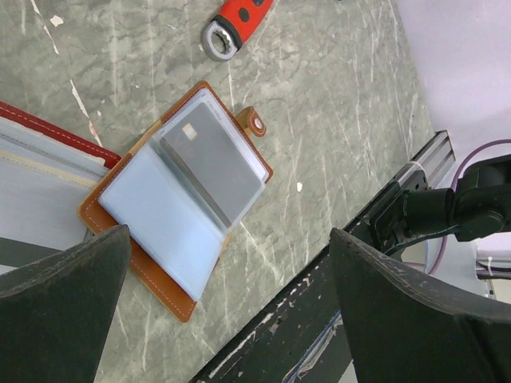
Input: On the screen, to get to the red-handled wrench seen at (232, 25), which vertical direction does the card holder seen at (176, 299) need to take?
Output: up
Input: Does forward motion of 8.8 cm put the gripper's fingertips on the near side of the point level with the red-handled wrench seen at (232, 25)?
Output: yes
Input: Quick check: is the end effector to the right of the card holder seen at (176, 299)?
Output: yes
